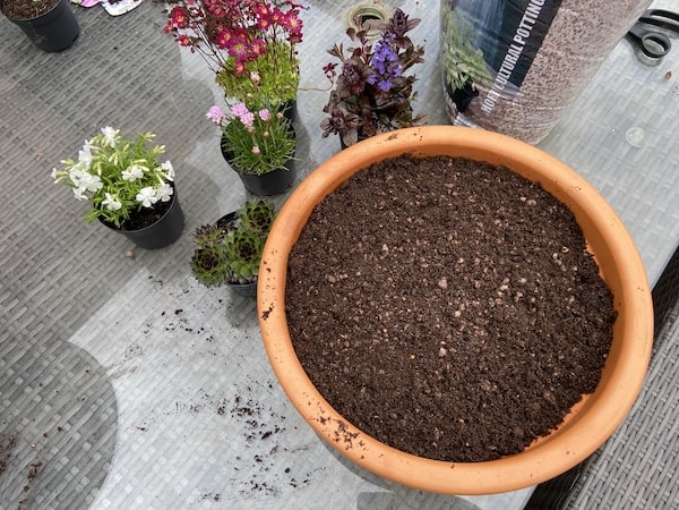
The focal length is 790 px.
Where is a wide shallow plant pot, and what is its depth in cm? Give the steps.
Pixel: (576, 422)
Opposite edges: (271, 231), (637, 388)
Apparent size = √((637 - 271)² + (388 - 231)²) = 398 px
Actual size ≈ 36.6 cm
Distance = focal length · actual size / apparent size = 790 · 36.6 / 398 = 72.6 cm
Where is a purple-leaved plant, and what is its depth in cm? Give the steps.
Pixel: (372, 83)
Opposite edges: (344, 144), (405, 14)
Apparent size = √((405 - 344)² + (144 - 14)²) = 144 px
Actual size ≈ 15.3 cm
Distance = focal length · actual size / apparent size = 790 · 15.3 / 144 = 83.9 cm
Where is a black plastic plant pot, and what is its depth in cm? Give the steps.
Pixel: (157, 229)
Opposite edges: (129, 239), (183, 219)
Apparent size = √((183 - 129)² + (239 - 219)²) = 58 px
Actual size ≈ 6.7 cm
Distance = focal length · actual size / apparent size = 790 · 6.7 / 58 = 91.3 cm
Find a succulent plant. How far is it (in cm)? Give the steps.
Pixel: (232, 246)
Opposite edges: (199, 281), (272, 205)
Apparent size = √((272 - 199)² + (281 - 205)²) = 105 px
Actual size ≈ 11.2 cm
Distance = focal length · actual size / apparent size = 790 · 11.2 / 105 = 84.3 cm
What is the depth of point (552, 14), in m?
0.75
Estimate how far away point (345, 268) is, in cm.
77.8
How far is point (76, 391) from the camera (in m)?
0.88
